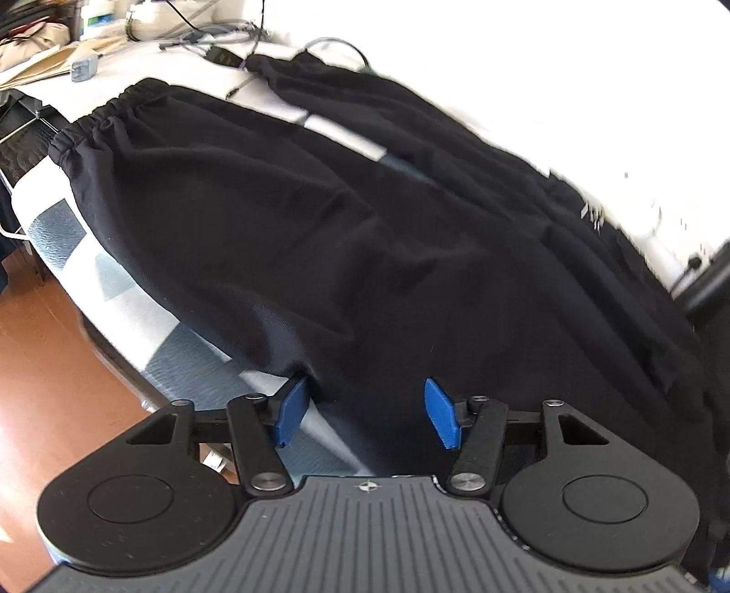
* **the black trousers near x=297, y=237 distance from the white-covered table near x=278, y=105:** 24.2 centimeters
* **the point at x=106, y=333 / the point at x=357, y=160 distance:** 25.0 centimeters
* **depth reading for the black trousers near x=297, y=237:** 22.4 centimeters
